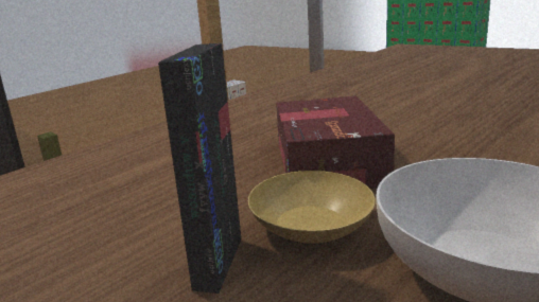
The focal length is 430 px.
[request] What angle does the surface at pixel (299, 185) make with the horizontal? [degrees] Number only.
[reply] 50
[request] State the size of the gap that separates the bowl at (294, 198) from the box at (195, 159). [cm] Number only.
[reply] 1.0
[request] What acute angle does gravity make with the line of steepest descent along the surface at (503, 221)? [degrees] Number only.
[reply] 55
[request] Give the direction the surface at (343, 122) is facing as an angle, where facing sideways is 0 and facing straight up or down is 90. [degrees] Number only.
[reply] 90
